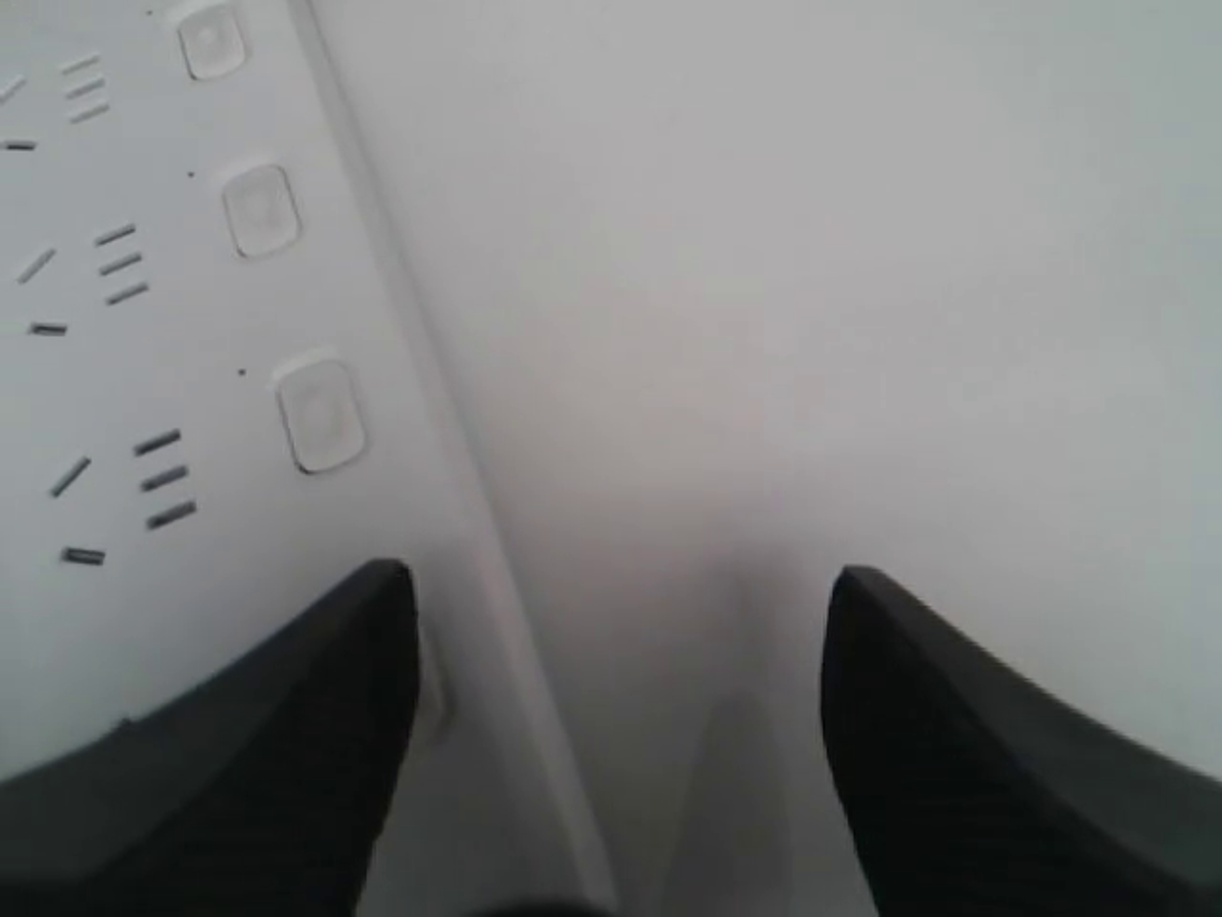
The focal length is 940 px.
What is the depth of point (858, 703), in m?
0.107
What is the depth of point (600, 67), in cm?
19.6
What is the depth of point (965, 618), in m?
0.146
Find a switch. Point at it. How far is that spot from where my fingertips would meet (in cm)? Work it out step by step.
Where the fingertips would meet: pixel (621, 684), depth: about 12.0 cm
Switch: pixel (316, 396), depth: about 14.3 cm
Ahead = object depth - fingertip depth = 14.3 - 12.0 = 2.3 cm
Right of the fingertips: about -4.6 cm
Down from the fingertips: about -3.7 cm
Straight-line distance = sqrt(ahead^2 + right^2 + down^2) = sqrt(2.3^2 + (-4.6)^2 + (-3.7)^2) = 6.3 cm
